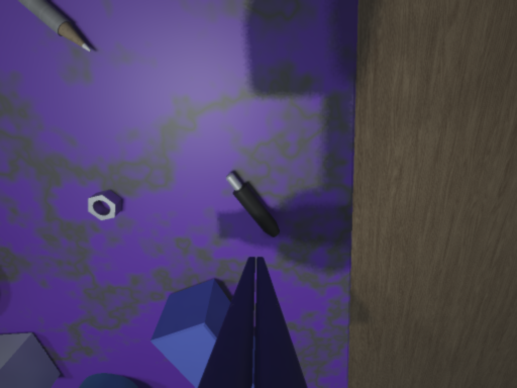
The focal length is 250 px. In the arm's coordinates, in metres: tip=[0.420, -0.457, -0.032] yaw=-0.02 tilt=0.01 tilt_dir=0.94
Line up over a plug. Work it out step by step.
Plug: at (253, 206)
Spot straight below the gripper: (256, 218)
Offset right in the picture ≈ -0.002 m
Offset up in the picture ≈ 0.015 m
Picture right, in the arm's axes = (cos(yaw), sin(yaw)) = (cos(-0.02), sin(-0.02)) = (1.000, -0.020)
Picture up, in the arm's axes = (-sin(yaw), cos(yaw)) = (0.020, 1.000)
Move = offset right * picture right + offset up * picture up = -0.002 * (1.000, -0.020) + 0.015 * (0.020, 1.000) = (-0.002, 0.015) m
Target = tip + move = (0.420, -0.457) + (-0.002, 0.015) = (0.418, -0.442) m
Distance to move = sqrt((-0.002)^2 + 0.015^2) = 0.015 m
Lined up before moving (within 0.02 m)? 0.015 < 0.02, so yes
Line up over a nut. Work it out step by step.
Nut: at (100, 208)
Spot straight below the gripper: (256, 218)
Offset right in the picture ≈ -0.101 m
Offset up in the picture ≈ 0.009 m
Picture right, in the arm's axes = (cos(yaw), sin(yaw)) = (cos(-0.02), sin(-0.02)) = (1.000, -0.020)
Picture up, in the arm's axes = (-sin(yaw), cos(yaw)) = (0.020, 1.000)
Move = offset right * picture right + offset up * picture up = -0.101 * (1.000, -0.020) + 0.009 * (0.020, 1.000) = (-0.101, 0.011) m
Target = tip + move = (0.420, -0.457) + (-0.101, 0.011) = (0.319, -0.446) m
Distance to move = sqrt((-0.101)^2 + 0.011^2) = 0.102 m
Lined up before moving (within 0.02 m)? 0.102 >= 0.02, so no
